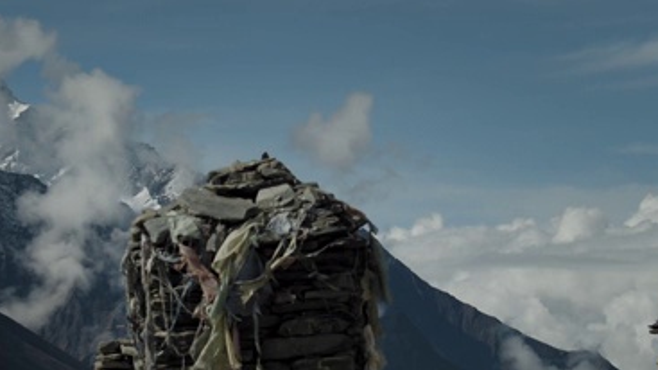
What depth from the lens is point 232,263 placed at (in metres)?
19.9

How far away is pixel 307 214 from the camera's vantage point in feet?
67.1

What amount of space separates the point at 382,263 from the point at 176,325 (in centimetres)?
356

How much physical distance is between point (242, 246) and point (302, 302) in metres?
1.27

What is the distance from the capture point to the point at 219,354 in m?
19.7

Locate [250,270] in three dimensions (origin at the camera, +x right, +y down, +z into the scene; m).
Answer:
(-1.23, 1.33, 19.93)

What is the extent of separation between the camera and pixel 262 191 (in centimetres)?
2150

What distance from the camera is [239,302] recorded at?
19.7 m

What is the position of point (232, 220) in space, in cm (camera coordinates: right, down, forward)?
(-157, 57, 2067)

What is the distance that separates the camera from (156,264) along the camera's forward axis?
68.7ft

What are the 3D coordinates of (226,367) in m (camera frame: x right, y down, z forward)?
(-1.58, 2.81, 19.69)

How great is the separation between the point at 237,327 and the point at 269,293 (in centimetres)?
74

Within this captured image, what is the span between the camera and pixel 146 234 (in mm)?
21382

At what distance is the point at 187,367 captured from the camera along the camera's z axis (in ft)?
67.4

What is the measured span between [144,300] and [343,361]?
378cm

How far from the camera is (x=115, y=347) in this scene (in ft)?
93.4

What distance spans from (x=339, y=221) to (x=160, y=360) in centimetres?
370

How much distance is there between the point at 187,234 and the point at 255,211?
46.1 inches
